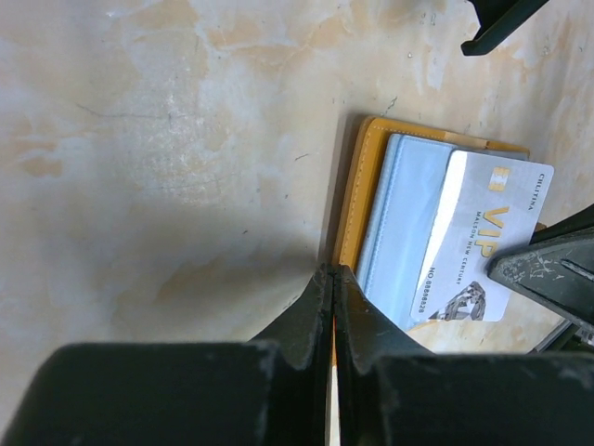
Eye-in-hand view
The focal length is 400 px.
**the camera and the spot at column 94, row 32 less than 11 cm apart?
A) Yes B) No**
A) Yes

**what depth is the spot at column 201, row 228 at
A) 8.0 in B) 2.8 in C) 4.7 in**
C) 4.7 in

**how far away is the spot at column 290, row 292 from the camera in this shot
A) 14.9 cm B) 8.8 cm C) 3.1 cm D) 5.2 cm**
A) 14.9 cm

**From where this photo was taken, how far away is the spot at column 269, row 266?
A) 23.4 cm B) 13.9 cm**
B) 13.9 cm

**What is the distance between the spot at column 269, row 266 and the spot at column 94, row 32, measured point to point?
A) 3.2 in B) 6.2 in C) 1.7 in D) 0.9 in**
A) 3.2 in

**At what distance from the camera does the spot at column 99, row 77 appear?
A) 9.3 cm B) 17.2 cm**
A) 9.3 cm

